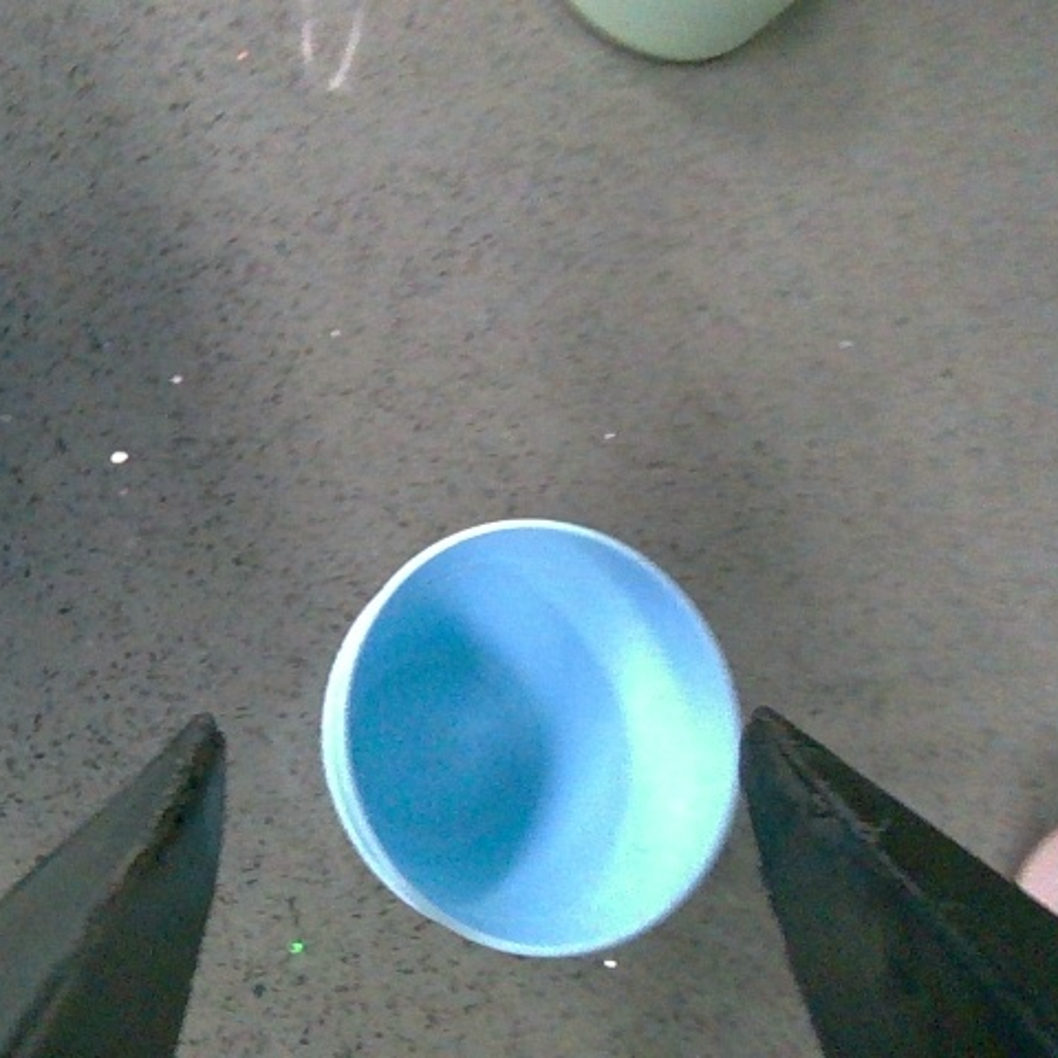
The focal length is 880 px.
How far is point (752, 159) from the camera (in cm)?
33.7
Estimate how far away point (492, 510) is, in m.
0.270
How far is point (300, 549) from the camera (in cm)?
25.2
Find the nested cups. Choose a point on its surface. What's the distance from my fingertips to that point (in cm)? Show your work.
Where the fingertips would meet: at (484, 736), depth ≈ 10.0 cm
Nested cups: at (530, 732), depth ≈ 23.5 cm
Ahead = object depth − fingertip depth = 23.5 − 10.0 = 13.5 cm
Right of the fingertips ≈ 2.3 cm
Down from the fingertips ≈ 2.9 cm
Total distance = √(ahead² + right² + down²) = √(13.5² + 2.3² + 2.9²) = 14.0 cm
